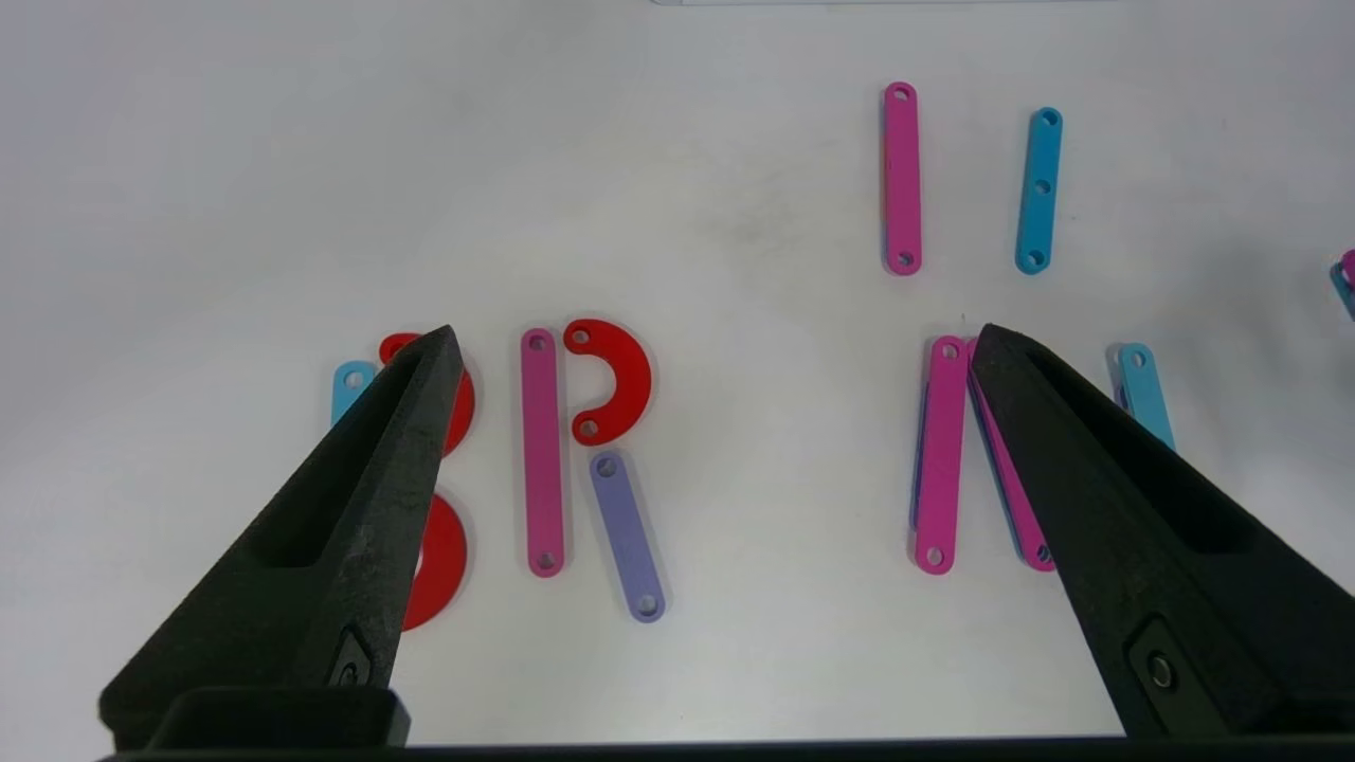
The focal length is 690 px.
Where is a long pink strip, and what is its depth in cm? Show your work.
Position in the image: (943, 427)
Edges: (932, 574), (950, 335)
Size in pixels = √((950 - 932)² + (574 - 335)²) = 240 px
Real size ≈ 13.1 cm
Distance = focal length × real size / size in pixels = 690 × 13.1 / 240 = 37.7 cm
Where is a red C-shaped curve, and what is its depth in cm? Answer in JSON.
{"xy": [595, 337], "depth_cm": 37.4}
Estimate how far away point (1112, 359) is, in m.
0.399
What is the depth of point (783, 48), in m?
0.445
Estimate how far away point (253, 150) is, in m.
0.394
